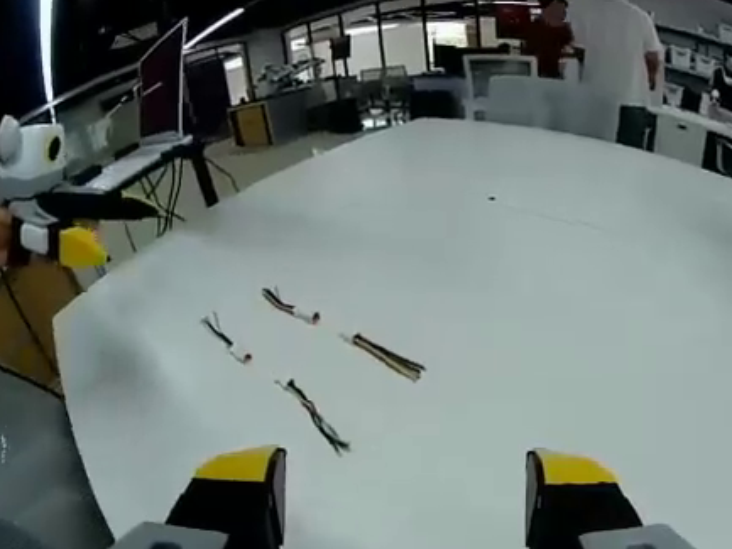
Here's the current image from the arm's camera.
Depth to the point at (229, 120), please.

453 cm.

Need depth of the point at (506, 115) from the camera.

107 cm.

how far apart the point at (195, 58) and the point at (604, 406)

630 cm.

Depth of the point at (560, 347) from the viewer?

25 cm.

